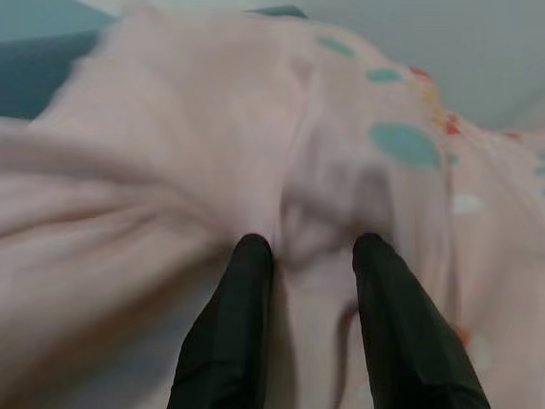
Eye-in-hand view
How much distance separates the camera from the surface at (x=505, y=321), in centimeters?

11.3 centimeters

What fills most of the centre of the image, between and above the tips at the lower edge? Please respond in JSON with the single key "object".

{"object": "pale pink fabric"}

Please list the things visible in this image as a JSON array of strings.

["two black gripper fingers", "pale pink cloth with a coloured print", "dark teal item in the upper left", "pale grey-green background surface"]

What's the spatial distance between the surface at (x=291, y=284) and the point seen at (x=374, y=145), in centimeters?

4.3 centimeters

Depth of the point seen at (x=374, y=145) from the viewer, in centimeters?

10.4 centimeters

the surface at (x=262, y=216) further from lens than the surface at (x=89, y=373)

yes

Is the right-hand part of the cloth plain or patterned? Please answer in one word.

Patterned

